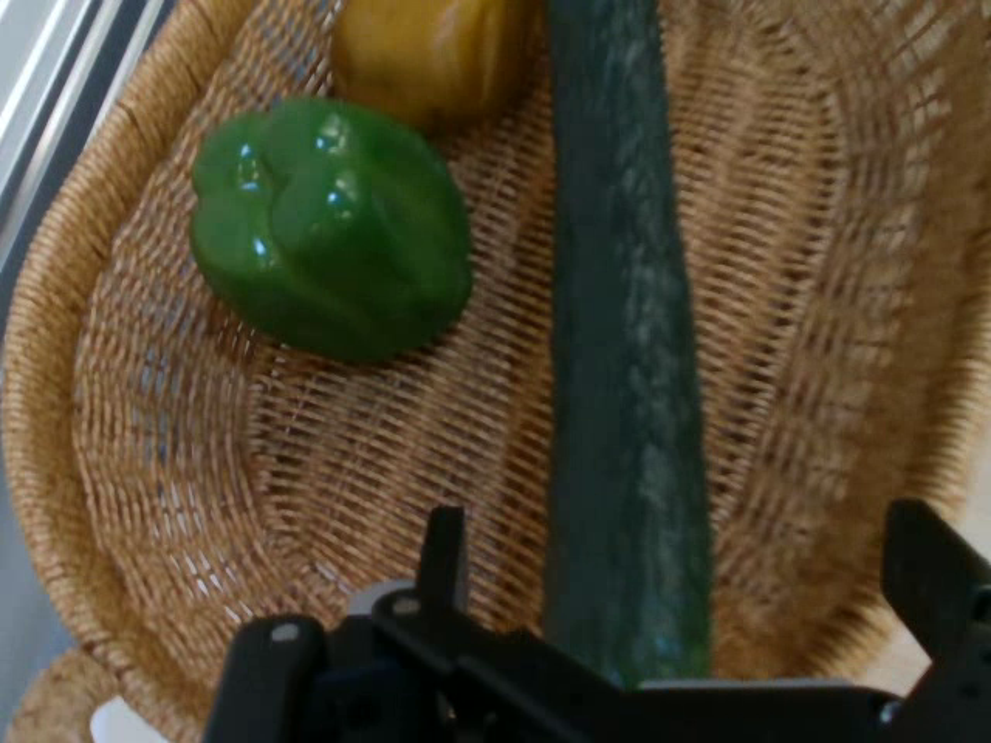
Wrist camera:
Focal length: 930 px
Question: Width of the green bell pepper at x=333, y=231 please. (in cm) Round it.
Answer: 9 cm

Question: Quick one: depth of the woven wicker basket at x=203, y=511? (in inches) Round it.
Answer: 12 in

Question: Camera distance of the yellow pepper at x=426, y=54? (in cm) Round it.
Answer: 31 cm

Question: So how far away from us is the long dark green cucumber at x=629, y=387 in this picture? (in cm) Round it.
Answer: 23 cm

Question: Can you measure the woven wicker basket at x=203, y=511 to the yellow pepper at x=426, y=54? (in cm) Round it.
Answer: 17 cm

